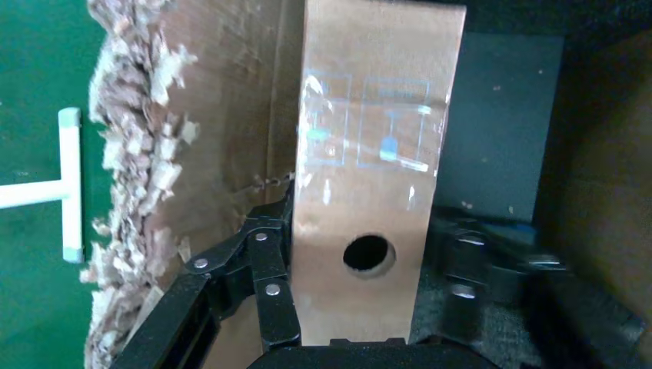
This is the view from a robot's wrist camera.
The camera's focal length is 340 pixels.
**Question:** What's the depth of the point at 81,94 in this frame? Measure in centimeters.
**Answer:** I'd estimate 38.6 cm.

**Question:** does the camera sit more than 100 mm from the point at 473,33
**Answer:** yep

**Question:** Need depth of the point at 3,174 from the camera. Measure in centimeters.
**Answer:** 43.2 cm from the camera.

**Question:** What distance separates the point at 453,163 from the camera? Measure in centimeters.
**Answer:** Estimated at 34.0 cm.

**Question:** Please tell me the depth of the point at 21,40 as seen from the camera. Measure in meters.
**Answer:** That's 0.381 m.

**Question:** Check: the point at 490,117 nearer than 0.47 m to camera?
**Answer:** yep

